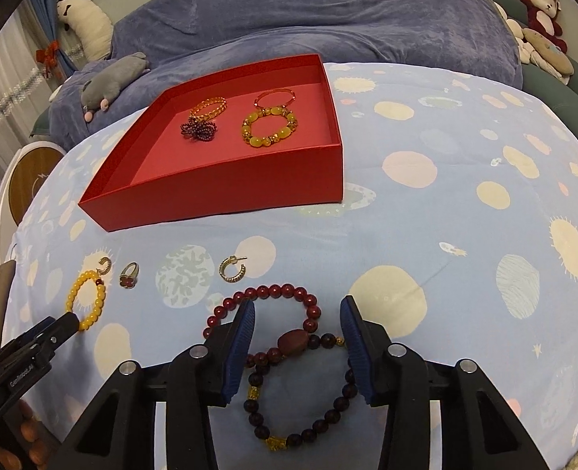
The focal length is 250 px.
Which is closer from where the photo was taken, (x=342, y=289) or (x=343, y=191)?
(x=342, y=289)

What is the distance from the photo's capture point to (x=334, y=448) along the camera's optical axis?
89 millimetres

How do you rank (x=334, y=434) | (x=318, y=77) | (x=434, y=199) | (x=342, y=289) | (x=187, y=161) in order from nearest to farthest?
(x=334, y=434) < (x=342, y=289) < (x=434, y=199) < (x=187, y=161) < (x=318, y=77)

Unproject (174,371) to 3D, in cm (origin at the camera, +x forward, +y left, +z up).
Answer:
(6.4, 3.7, -4.3)

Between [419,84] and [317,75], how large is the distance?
15.5cm

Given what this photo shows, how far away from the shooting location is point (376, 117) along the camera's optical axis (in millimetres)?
235

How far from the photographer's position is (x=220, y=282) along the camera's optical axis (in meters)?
0.16

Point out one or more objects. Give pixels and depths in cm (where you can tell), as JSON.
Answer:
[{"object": "dark-red bracelet", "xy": [273, 295]}, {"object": "red tray", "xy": [233, 187], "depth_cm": 16.4}, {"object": "amber bracelet", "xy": [269, 129]}]

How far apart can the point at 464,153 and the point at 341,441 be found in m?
0.25

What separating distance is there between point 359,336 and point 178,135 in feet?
1.05

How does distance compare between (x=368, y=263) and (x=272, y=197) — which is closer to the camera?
(x=368, y=263)

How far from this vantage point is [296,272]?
151mm

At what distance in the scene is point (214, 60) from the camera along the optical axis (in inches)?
28.55

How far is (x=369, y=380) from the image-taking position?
0.214ft

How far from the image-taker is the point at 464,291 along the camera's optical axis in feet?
0.40

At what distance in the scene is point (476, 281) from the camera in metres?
0.12

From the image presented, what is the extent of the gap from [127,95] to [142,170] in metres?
0.92

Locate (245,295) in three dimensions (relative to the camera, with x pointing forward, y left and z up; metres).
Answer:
(0.145, 0.026, -0.036)
